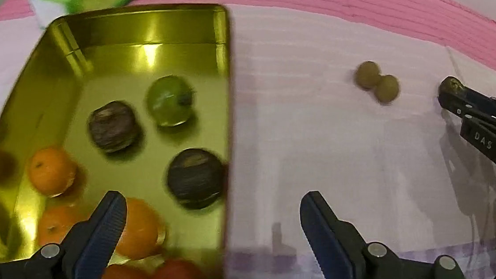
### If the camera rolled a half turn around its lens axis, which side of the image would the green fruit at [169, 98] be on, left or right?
right

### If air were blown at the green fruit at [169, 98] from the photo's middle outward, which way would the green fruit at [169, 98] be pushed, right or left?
left

